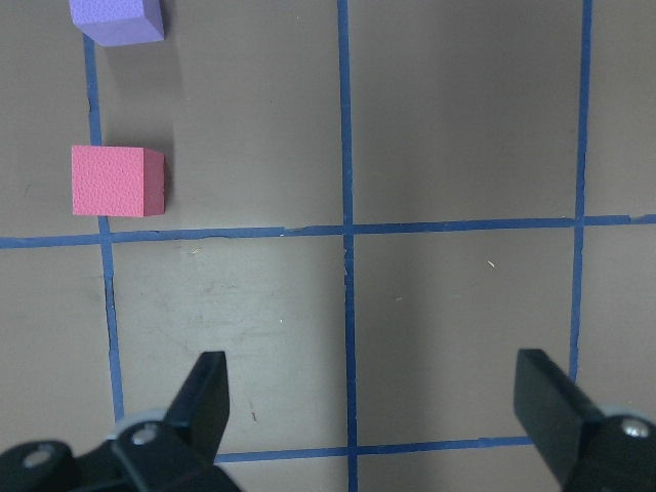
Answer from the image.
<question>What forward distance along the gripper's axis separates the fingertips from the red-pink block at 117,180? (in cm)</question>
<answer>25.8 centimeters</answer>
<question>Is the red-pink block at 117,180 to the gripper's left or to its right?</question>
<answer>Left</answer>
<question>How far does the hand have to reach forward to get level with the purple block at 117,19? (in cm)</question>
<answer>26.8 centimeters</answer>
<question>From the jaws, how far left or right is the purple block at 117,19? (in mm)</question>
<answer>Left: 197 millimeters</answer>
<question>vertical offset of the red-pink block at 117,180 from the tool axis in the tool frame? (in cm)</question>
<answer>Up: 4.0 centimeters</answer>
